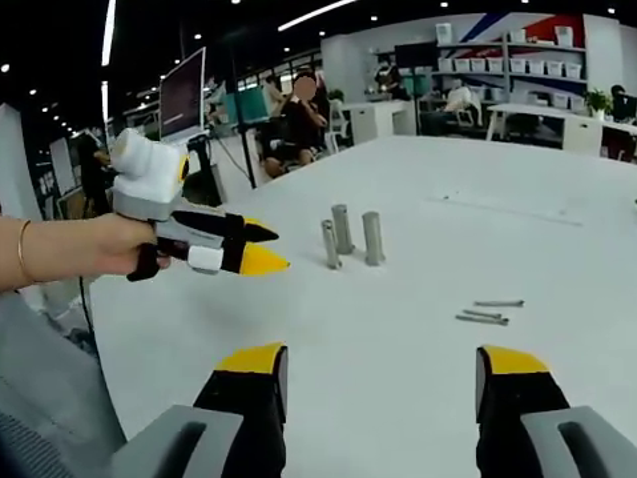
Seen from the camera, the spot at pixel (x=358, y=152) lies at a depth of 35.9 inches.
Taking depth into account, the spot at pixel (x=252, y=91) and the spot at pixel (x=321, y=264) are 70.6 inches apart.
The range from the camera to the spot at pixel (x=536, y=294) is 9.0 inches.
